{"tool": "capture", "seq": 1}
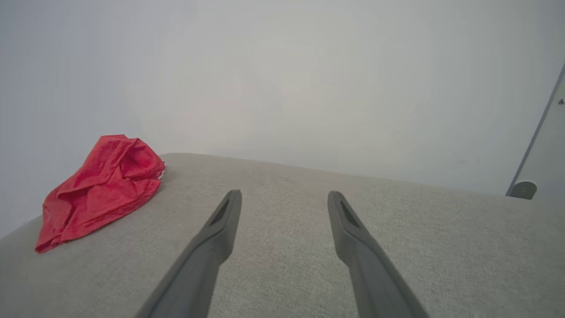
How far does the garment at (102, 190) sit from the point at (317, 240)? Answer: 13.1 inches.
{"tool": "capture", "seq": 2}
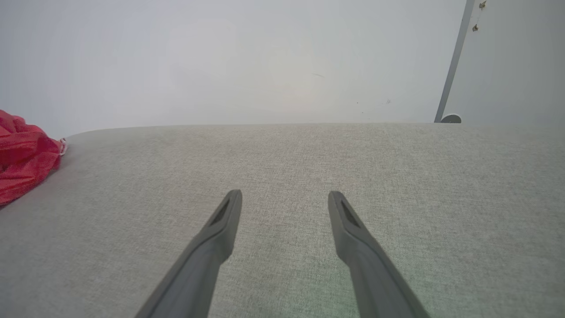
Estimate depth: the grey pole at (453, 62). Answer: 16.9 inches.
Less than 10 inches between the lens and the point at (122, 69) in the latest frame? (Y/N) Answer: N.
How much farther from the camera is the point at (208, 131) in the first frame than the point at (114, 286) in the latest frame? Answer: 23.1 inches.
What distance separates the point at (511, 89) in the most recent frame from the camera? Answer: 17.6 inches.
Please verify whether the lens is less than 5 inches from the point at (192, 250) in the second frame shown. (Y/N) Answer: Y.
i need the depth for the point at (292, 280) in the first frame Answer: 8.2 inches.
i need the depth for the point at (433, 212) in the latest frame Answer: 6.4 inches.
